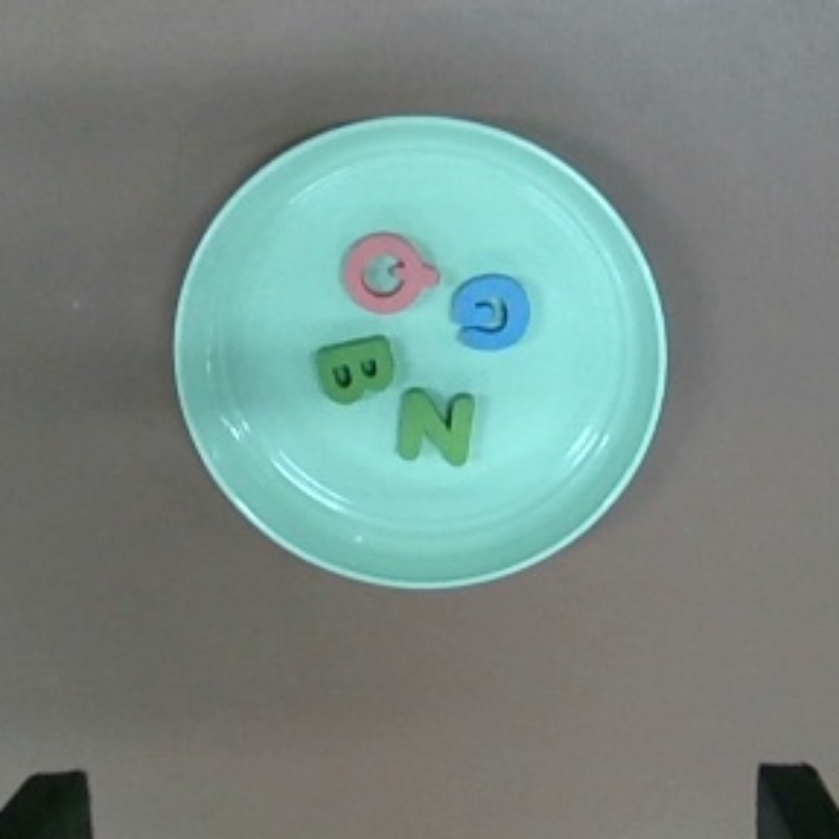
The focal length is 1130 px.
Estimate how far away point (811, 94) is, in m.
0.448
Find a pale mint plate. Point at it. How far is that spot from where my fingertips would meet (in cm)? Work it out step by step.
Where the fingertips would meet: at (425, 788), depth ≈ 16.4 cm
Pale mint plate: at (429, 458), depth ≈ 48.9 cm
Ahead = object depth - fingertip depth = 48.9 - 16.4 = 32.5 cm
Right of the fingertips ≈ -1.9 cm
Down from the fingertips ≈ -2.5 cm
Straight-line distance = √(ahead² + right² + down²) = √(32.5² + (-1.9)² + (-2.5)²) = 32.7 cm
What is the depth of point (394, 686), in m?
0.528
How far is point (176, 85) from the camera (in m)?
0.447
